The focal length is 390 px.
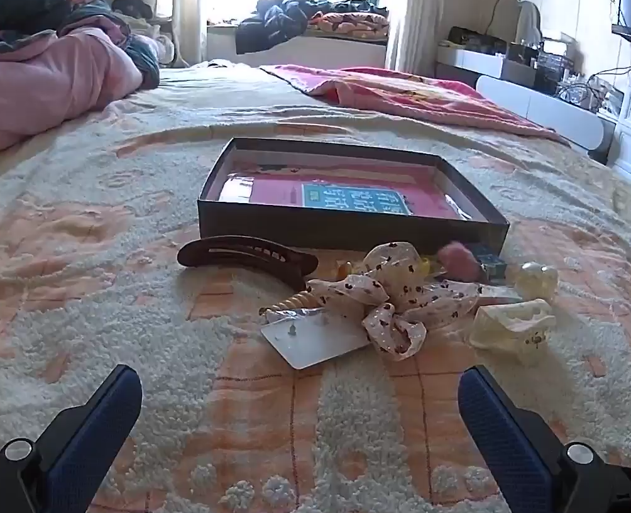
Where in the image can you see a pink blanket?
[411, 96]

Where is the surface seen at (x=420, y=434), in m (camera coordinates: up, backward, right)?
(-0.094, -0.186, 0.057)

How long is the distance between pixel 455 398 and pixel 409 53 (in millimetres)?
3012

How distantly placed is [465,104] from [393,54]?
1.946 metres

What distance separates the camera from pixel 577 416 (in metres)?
0.196

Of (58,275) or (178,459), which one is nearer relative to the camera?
(178,459)

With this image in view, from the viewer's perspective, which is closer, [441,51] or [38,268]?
[38,268]

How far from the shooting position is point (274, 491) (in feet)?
0.512

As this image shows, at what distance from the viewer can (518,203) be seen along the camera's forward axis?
0.503 meters

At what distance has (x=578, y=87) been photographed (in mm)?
1707

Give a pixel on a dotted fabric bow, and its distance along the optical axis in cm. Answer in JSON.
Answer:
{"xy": [397, 304], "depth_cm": 25.2}

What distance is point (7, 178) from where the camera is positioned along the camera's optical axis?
17.67 inches

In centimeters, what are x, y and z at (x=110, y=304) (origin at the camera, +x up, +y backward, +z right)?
(-3.4, -24.7, -14.6)

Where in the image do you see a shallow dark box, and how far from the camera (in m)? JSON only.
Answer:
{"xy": [348, 226], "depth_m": 0.338}

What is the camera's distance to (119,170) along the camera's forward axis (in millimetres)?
500

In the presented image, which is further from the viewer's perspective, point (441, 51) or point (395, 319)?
point (441, 51)

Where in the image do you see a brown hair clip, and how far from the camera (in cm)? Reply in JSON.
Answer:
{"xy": [247, 254], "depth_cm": 29.9}

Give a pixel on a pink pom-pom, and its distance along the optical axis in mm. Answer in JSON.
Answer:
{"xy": [457, 256], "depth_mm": 304}

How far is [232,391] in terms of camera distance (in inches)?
7.84

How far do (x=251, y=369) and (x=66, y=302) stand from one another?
0.156 meters

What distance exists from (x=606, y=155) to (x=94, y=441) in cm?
203.4

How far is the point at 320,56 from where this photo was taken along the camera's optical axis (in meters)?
2.673
